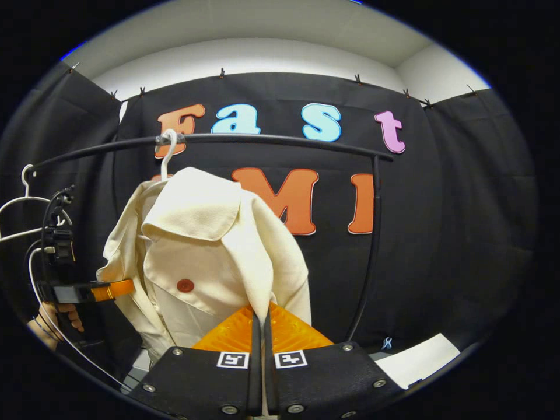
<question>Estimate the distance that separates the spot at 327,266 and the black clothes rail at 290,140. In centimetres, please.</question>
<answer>Close to 69.8 cm.</answer>
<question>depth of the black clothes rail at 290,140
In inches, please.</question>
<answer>12.4 in from the camera.</answer>
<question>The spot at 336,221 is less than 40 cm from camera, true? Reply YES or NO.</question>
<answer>NO</answer>
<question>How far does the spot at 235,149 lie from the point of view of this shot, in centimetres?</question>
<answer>80.6 cm from the camera.</answer>
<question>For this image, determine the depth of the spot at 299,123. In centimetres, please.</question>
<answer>It's roughly 83.8 cm from the lens.</answer>
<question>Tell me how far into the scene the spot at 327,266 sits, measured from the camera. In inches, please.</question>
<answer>Around 32.2 in.</answer>
